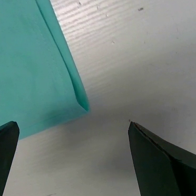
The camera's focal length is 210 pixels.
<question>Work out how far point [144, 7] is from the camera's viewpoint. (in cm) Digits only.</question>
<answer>17.5</answer>
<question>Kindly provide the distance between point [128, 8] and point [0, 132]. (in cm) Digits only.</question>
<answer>13.8</answer>
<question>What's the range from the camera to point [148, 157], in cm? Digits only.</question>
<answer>11.1</answer>
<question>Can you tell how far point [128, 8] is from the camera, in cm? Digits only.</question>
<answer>17.6</answer>
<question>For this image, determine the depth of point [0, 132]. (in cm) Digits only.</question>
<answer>11.5</answer>
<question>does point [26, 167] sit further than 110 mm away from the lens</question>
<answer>Yes</answer>
